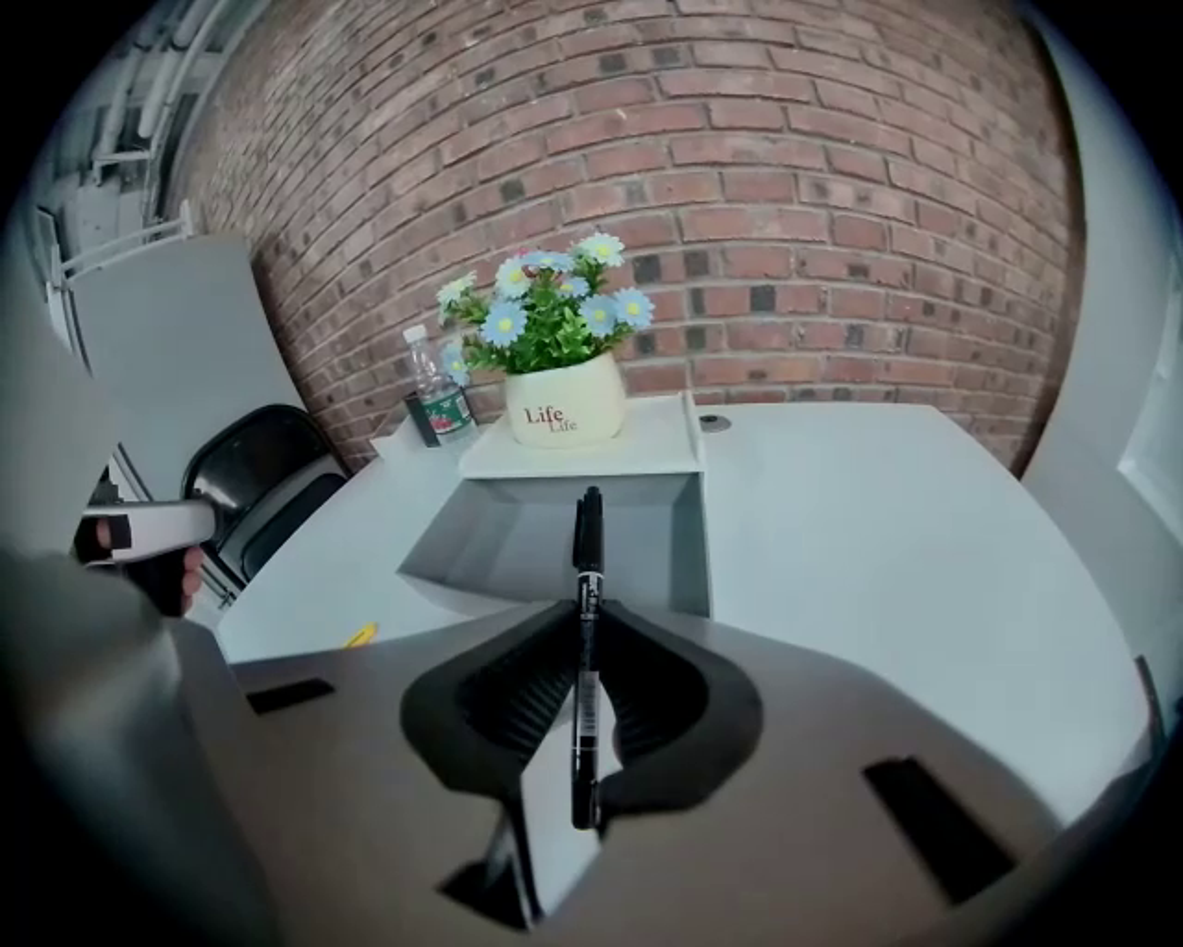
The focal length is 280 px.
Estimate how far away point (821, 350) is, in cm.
37.8
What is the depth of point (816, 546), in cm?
20.4
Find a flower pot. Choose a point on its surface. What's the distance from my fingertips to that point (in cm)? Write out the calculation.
Where the fingertips would meet: at (576, 597), depth ≈ 10.7 cm
Flower pot: at (573, 405), depth ≈ 24.7 cm
Forward = object depth − fingertip depth = 24.7 − 10.7 = 14.0 cm
Right of the fingertips ≈ -1.1 cm
Down from the fingertips ≈ -10.8 cm
Total distance = √(forward² + right² + down²) = √(14.0² + (-1.1)² + (-10.8)²) = 17.7 cm
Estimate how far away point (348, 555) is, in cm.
30.8
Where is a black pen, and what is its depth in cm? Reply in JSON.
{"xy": [588, 520], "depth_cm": 14.3}
